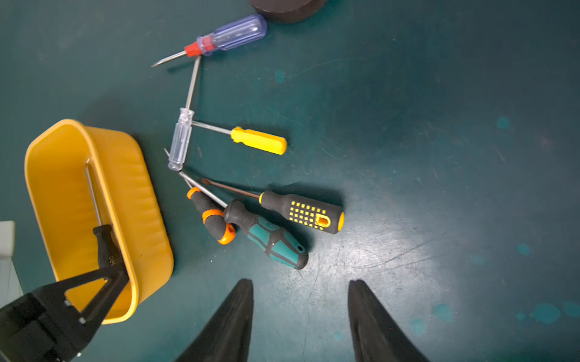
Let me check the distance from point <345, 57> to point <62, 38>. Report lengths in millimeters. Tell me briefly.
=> Straight-line distance, point <345, 57> to point <62, 38>: 479mm.
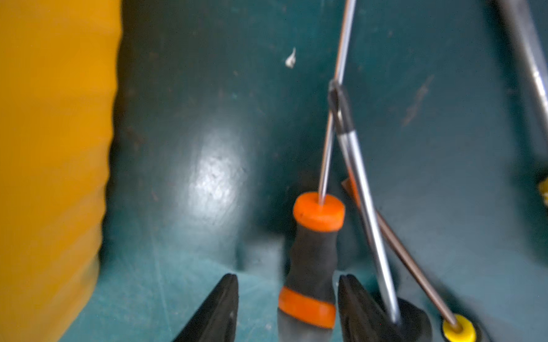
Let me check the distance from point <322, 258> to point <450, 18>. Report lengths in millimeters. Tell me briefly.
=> Straight-line distance, point <322, 258> to point <450, 18>: 90mm.
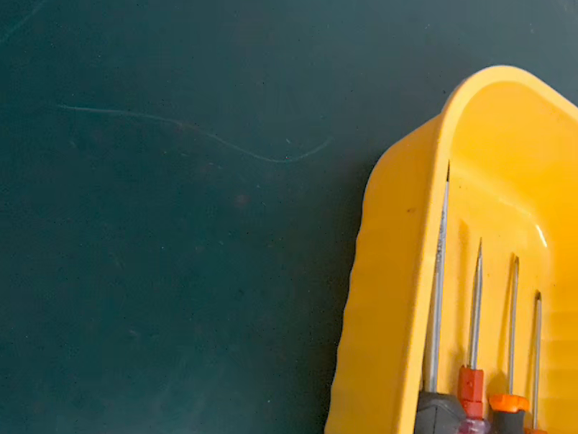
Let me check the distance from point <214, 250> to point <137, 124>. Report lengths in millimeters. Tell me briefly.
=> Straight-line distance, point <214, 250> to point <137, 124>: 49mm.
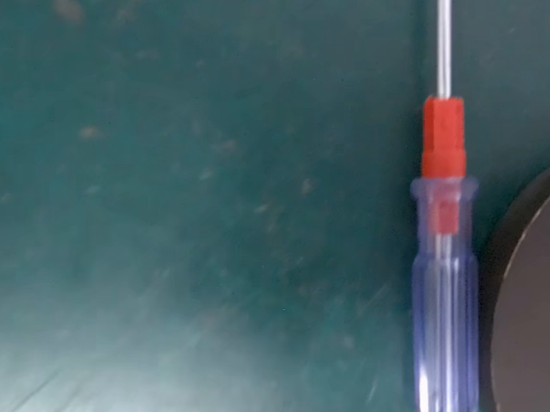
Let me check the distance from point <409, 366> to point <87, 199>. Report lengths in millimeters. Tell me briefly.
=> Straight-line distance, point <409, 366> to point <87, 199>: 116mm.
